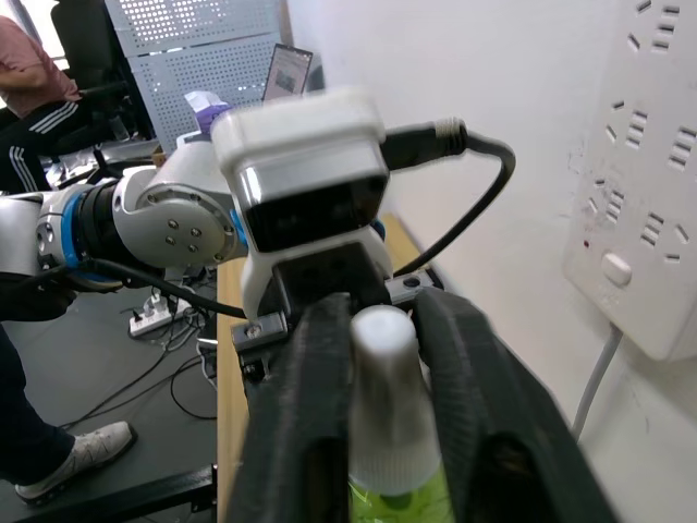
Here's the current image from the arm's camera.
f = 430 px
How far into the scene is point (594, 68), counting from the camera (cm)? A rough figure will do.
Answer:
approx. 24 centimeters
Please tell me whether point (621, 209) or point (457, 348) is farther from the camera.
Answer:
point (621, 209)
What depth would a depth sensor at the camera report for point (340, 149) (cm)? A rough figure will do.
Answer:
approx. 11 centimeters
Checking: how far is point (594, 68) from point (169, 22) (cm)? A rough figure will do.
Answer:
approx. 132 centimeters
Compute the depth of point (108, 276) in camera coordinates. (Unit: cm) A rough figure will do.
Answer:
approx. 25 centimeters
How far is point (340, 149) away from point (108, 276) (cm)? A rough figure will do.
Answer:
approx. 20 centimeters
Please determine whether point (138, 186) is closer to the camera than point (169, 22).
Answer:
yes
